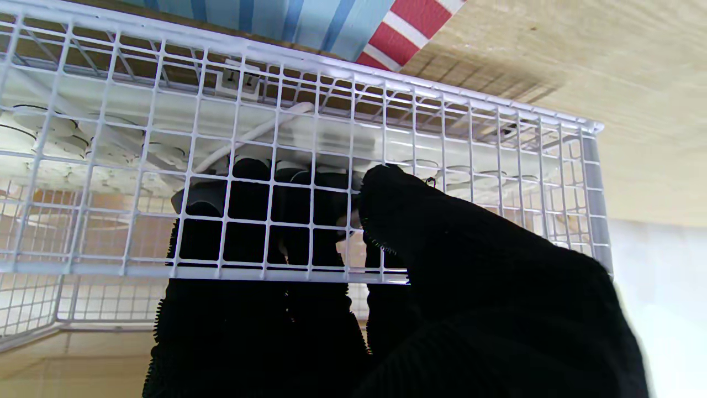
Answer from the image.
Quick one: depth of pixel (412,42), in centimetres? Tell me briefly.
In camera coordinates, pixel (412,42) has a depth of 13.3 cm.

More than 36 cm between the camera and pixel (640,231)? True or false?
True

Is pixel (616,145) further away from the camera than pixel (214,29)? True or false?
True

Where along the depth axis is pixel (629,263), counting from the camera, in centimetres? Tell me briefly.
Relative to the camera, pixel (629,263) sits at a depth of 58.4 cm.

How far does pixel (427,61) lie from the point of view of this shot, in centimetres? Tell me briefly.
The range from the camera to pixel (427,61) is 14.6 cm.

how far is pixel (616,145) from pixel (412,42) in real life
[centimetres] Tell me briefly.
Taking depth into account, pixel (412,42) and pixel (616,145) are 21.2 cm apart.

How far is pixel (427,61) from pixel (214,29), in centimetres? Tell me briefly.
Straight-line distance, pixel (427,61) to pixel (214,29): 9.7 cm.

